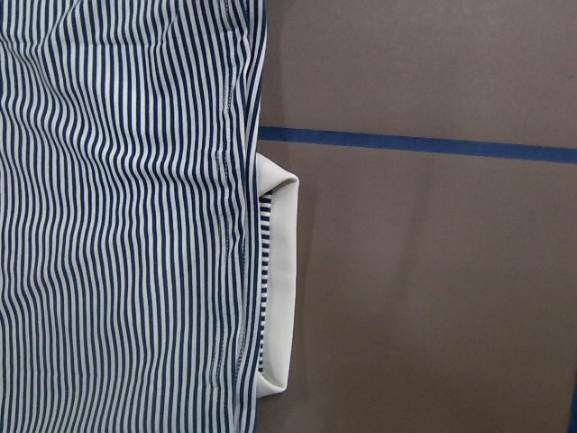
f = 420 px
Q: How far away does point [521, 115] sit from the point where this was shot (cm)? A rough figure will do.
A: around 28 cm
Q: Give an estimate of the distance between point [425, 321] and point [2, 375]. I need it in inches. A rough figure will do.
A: around 13 in
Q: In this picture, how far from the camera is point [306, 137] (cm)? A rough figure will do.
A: around 30 cm
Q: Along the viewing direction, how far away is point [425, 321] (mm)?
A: around 296 mm
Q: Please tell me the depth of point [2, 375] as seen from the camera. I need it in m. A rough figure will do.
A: around 0.33 m
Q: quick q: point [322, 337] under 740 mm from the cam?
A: yep
